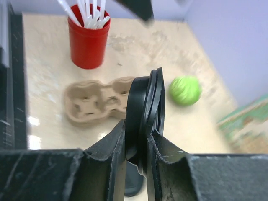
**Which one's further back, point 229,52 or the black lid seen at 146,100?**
Between the black lid seen at 146,100 and point 229,52, the one that lies farther from the camera is point 229,52.

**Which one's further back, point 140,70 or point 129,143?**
Between point 129,143 and point 140,70, the one that lies farther from the camera is point 140,70.

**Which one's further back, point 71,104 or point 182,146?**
Between point 182,146 and point 71,104, the one that lies farther from the camera is point 182,146.

